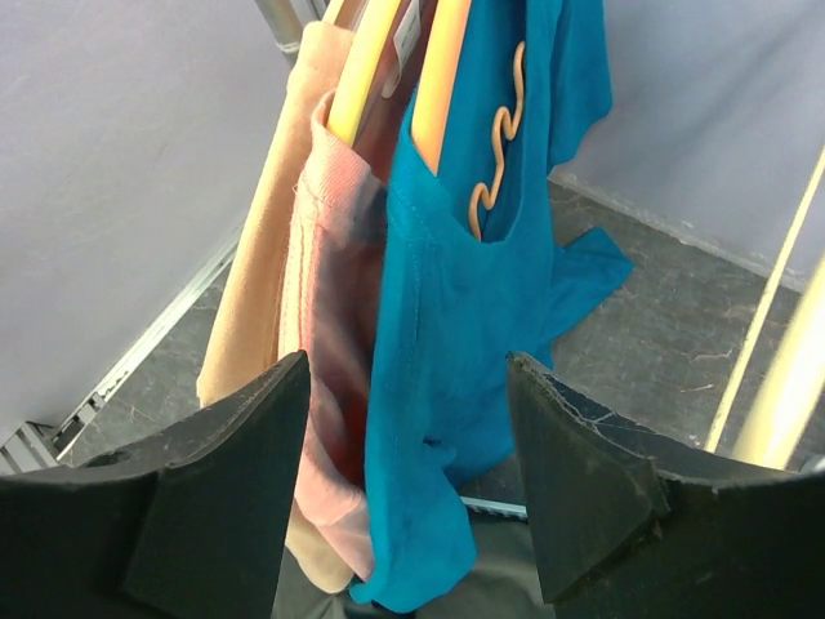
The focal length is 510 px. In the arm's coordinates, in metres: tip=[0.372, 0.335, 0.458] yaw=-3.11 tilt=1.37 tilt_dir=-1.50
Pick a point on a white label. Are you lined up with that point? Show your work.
White label: at (407, 32)
Going straight down, the gripper lands at: (490, 505)
Error right in the image ≈ 0.004 m
Error up in the image ≈ 0.133 m
Image right, in the arm's axes = (cos(yaw), sin(yaw)) = (cos(-3.11), sin(-3.11)) = (-1.000, -0.032)
Image up, in the arm's axes = (-sin(yaw), cos(yaw)) = (0.032, -1.000)
Move = error right · image right + error up · image up = 0.004 · (-1.000, -0.032) + 0.133 · (0.032, -1.000) = (0.000, -0.133) m
Target = tip + move = (0.372, 0.335) + (0.000, -0.133) = (0.372, 0.202) m
Distance to move = √(0.000² + (-0.133)²) = 0.133 m
Lined up (within 0.02 m)? 0.133 ≥ 0.02, so no
